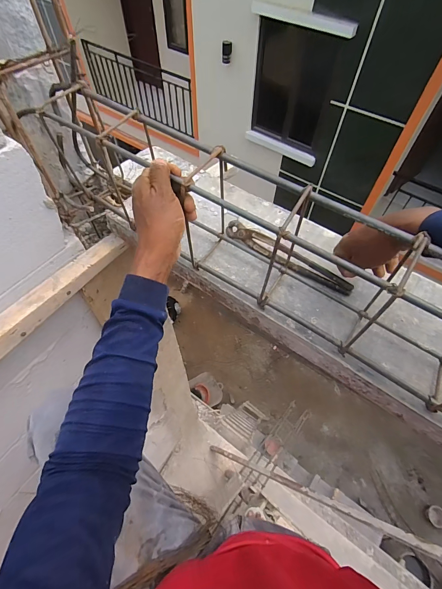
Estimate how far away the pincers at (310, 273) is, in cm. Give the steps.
Edge pixels: (227, 225), (352, 292)
Real span ≈ 25.2 cm
Span in pixels = √((352 - 227)² + (292 - 225)²) = 142 px
Focal length ≈ 310 px
Distance = focal length × real span / span in pixels = 310 × 25.2 / 142 = 55.0 cm
